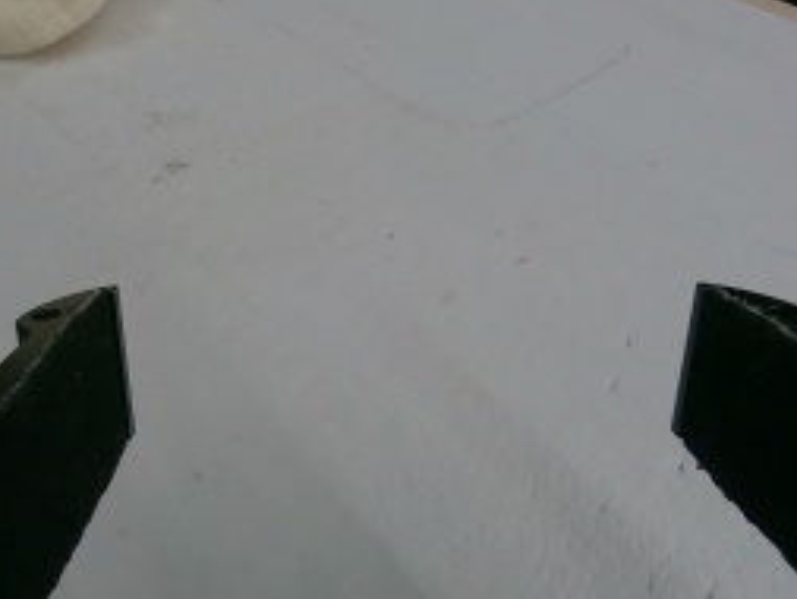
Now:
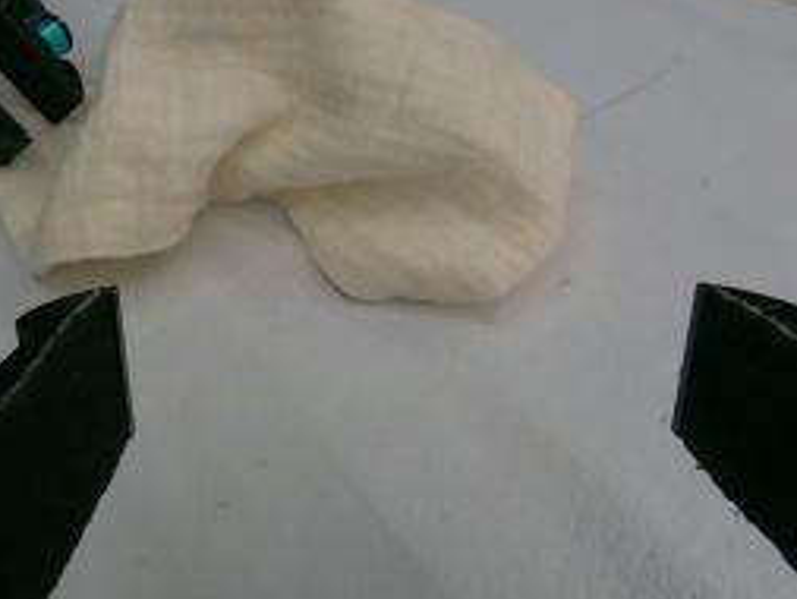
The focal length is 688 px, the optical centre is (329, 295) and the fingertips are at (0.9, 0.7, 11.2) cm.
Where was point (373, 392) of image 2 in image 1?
[339, 368]
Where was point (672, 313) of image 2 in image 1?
[624, 288]
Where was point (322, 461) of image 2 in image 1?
[293, 434]
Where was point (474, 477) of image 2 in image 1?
[436, 444]
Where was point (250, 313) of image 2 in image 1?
[220, 295]
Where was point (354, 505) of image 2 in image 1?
[324, 475]
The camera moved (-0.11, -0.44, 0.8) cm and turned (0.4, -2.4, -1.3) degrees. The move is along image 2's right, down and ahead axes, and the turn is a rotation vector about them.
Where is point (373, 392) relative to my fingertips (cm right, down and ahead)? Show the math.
In image 1: (339, 368)
Lens distortion: small, but the point shifts too little to triangulate reliably
Depth ≈ 18.5 cm
Right of the camera = (x - centre x) × depth / focal length = (373 - 329) × 18.5 / 688 = 1.2 cm
Down from the camera = (y - centre y) × depth / focal length = (392 - 295) × 18.5 / 688 = 2.6 cm
From the fingertips = (right, down, depth) - fingertips = (1.2, 2.6, 18.5) - (0.9, 0.7, 11.2) = (0.3, 1.9, 7.3) cm
Would the fingertips close on that exact spot? no
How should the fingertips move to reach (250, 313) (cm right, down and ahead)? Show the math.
In image 1: (220, 295)
Lens distortion: small, but the point shifts too little to triangulate reliably
Depth ≈ 20.2 cm
Right of the camera = (x - centre x) × depth / focal length = (250 - 329) × 20.2 / 688 = -2.3 cm
Down from the camera = (y - centre y) × depth / focal length = (313 - 295) × 20.2 / 688 = 0.5 cm
From the fingertips = (right, down, depth) - fingertips = (-2.3, 0.5, 20.2) - (0.9, 0.7, 11.2) = (-3.2, -0.2, 9.0) cm
Would the fingertips close on that exact spot? no
